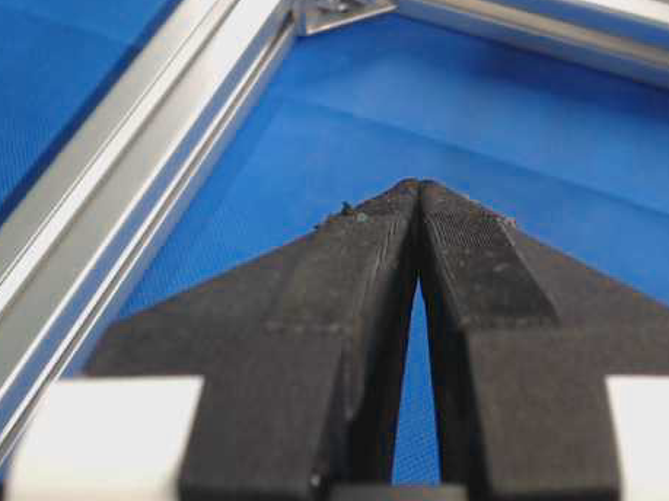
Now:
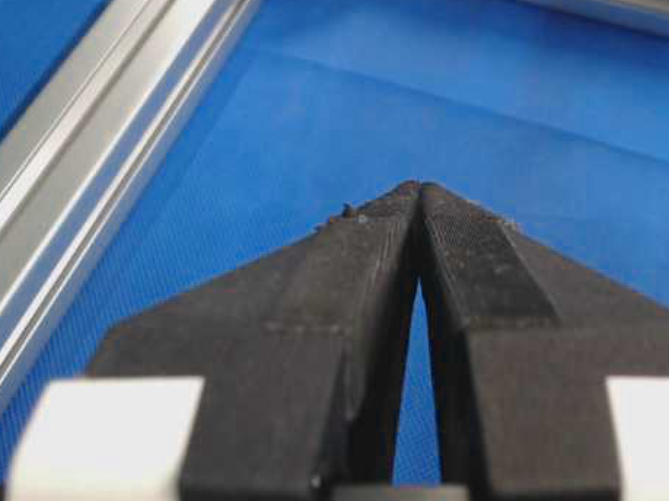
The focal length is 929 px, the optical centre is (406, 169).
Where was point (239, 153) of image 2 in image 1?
[264, 199]
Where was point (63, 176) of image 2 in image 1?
[94, 219]
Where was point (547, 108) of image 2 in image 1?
[567, 162]
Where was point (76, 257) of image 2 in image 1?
[104, 298]
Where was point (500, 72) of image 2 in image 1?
[521, 124]
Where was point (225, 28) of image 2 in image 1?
[253, 74]
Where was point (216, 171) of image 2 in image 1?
[241, 215]
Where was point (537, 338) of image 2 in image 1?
on the gripper
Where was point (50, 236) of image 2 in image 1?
[80, 279]
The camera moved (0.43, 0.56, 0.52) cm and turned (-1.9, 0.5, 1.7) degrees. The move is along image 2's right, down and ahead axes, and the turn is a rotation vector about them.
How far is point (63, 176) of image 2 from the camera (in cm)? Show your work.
In image 1: (94, 219)
Lens distortion: small
Corrected for the turn = (94, 219) rotated by (1.9, -0.5, -1.7) degrees = (87, 198)
Disparity in x = 87 - 63 = 24 px
Pixels from centre = 87 - 406 = -319 px
Depth = (focal length * move right - pixels from centre * move ahead) / disparity = (929 * 0.43 - (-319) * 0.52) / 24 = (399.47 - (-165.88)) / 24 = 565.35 / 24 = 23.6 cm
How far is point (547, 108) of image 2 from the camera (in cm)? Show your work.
In image 1: (567, 162)
Lens distortion: small
Corrected for the turn = (567, 162) rotated by (1.9, -0.5, -1.7) degrees = (558, 127)
Disparity in y = 127 - 108 = 19 px
Pixels from centre = 127 - 169 = -42 px
Depth = (focal length * move down - pixels from centre * move ahead) / disparity = (929 * 0.56 - (-42) * 0.52) / 19 = (520.24 - (-21.84)) / 19 = 542.08 / 19 = 28.5 cm
